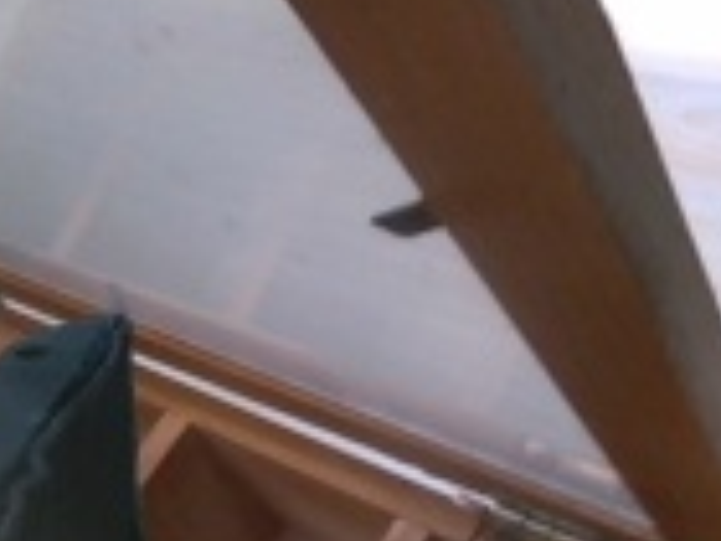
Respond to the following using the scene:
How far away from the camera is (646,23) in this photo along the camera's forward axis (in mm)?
337

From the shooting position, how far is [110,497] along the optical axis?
0.294ft

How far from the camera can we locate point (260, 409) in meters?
0.230

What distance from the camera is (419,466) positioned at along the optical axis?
0.204 m

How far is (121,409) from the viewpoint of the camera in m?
0.093

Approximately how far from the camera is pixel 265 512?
0.844ft

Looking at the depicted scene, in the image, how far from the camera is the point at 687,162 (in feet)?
0.974

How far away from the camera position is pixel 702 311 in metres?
0.097
